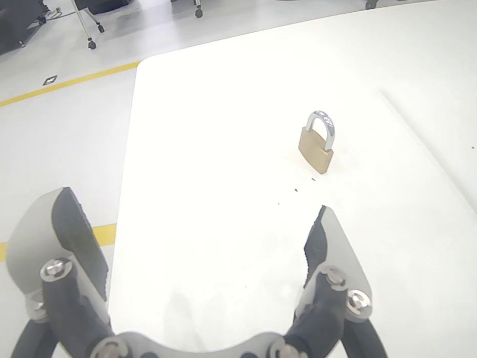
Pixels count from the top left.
(1) How long does the lock measure from end to end?
Solution: 0.060 metres.
(2) I want to know how far the lock is from the camera.
Solution: 0.251 metres.
